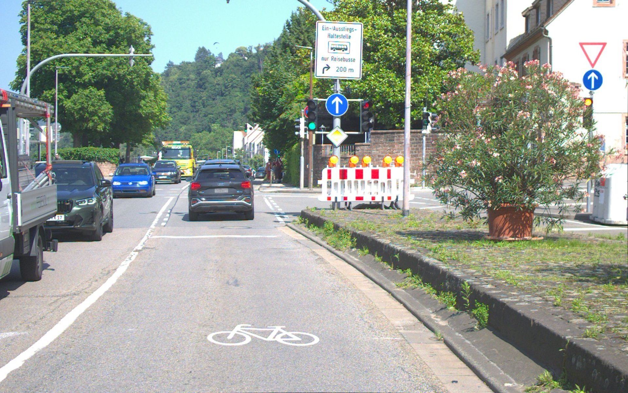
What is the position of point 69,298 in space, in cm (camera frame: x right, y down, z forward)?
(-282, 122, 1304)

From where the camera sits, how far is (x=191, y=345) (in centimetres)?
966

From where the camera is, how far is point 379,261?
1703 cm

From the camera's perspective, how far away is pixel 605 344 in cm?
704

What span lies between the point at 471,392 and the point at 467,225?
12.6m

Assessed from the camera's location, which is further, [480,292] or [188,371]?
[480,292]

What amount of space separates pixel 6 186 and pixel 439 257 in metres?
5.11

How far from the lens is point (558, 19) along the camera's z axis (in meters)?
48.1

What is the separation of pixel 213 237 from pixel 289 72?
46189 millimetres

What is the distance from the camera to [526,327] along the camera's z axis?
27.9ft

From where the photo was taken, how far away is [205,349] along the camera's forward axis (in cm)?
931

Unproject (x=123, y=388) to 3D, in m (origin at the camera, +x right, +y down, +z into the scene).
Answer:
(-1.32, 1.36, 7.84)

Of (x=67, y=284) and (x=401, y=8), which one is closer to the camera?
(x=67, y=284)

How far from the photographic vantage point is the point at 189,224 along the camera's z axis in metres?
27.7

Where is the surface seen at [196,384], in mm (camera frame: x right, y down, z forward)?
(-805, 1331, 7848)

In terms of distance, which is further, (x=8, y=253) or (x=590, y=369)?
(x=8, y=253)

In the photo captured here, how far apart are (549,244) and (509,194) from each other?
893mm

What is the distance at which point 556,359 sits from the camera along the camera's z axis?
24.9 feet

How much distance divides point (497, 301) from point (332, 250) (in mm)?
10446

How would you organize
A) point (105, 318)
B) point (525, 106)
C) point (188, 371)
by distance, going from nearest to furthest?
point (188, 371) < point (105, 318) < point (525, 106)

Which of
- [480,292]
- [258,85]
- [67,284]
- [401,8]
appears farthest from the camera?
[258,85]

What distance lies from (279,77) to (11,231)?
181 feet

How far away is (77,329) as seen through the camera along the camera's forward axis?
414 inches
